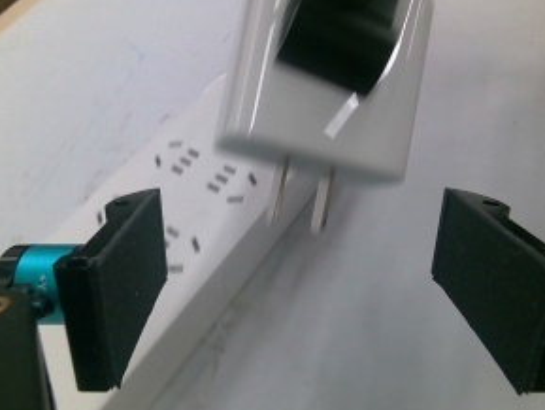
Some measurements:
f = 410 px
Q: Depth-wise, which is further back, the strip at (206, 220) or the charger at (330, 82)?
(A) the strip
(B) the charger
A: A
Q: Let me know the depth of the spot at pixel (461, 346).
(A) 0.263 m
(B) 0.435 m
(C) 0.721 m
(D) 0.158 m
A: D
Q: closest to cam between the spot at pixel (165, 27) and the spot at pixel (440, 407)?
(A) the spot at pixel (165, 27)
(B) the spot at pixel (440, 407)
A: B
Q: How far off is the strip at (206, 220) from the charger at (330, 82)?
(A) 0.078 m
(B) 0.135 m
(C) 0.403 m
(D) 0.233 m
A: A
